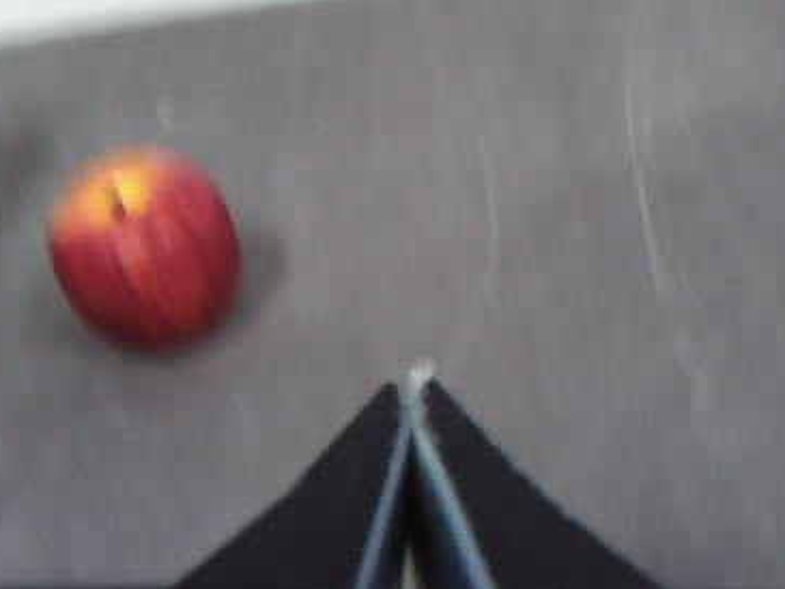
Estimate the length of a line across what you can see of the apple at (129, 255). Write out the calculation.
True size: about 7.0 cm
Edge pixels: (63, 289), (227, 207)
Apparent size = sqrt((227 - 63)^2 + (289 - 207)^2) = 183 px
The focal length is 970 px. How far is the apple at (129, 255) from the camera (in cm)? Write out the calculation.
Distance = focal length * true size / apparent size = 970 * 7.0 / 183 = 37.1 cm
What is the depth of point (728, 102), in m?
0.522
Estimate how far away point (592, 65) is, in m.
0.586
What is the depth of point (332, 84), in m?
0.614
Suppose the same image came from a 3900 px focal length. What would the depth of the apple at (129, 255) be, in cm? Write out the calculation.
Distance = focal length * true size / apparent size = 3900 * 7.0 / 183 = 149.2 cm
